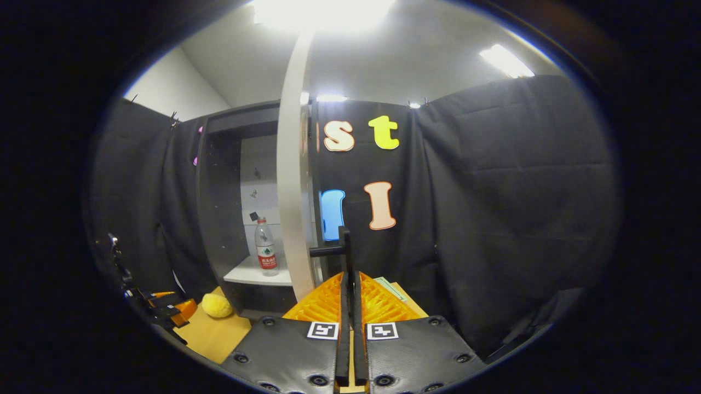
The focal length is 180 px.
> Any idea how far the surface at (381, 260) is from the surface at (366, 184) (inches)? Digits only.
19
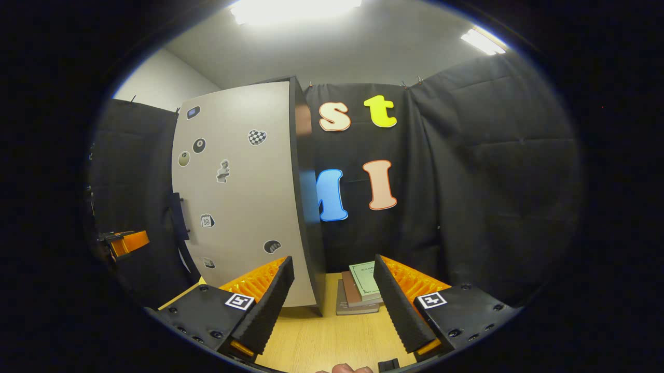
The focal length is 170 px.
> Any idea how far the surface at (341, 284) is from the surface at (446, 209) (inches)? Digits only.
25
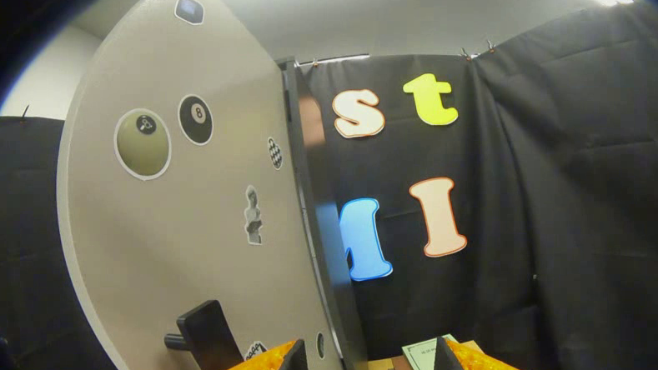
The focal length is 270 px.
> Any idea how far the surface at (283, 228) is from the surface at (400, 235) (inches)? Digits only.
22
